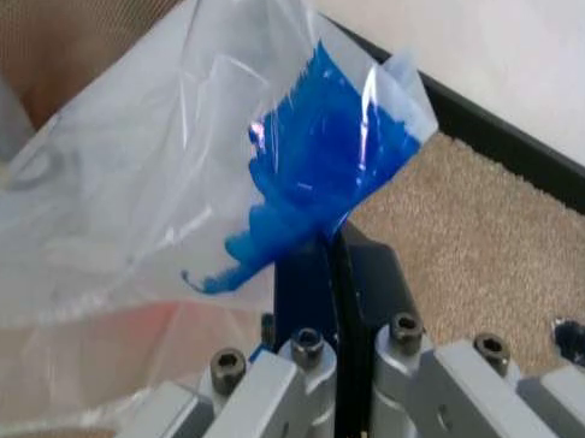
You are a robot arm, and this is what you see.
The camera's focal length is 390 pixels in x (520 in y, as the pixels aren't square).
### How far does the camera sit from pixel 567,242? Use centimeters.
48.9 cm

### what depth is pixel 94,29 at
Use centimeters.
47.8 cm

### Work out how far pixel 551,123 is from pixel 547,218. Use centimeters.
9.8 cm

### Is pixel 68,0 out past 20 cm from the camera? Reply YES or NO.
YES

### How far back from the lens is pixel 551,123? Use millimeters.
449 mm

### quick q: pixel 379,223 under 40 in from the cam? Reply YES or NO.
YES

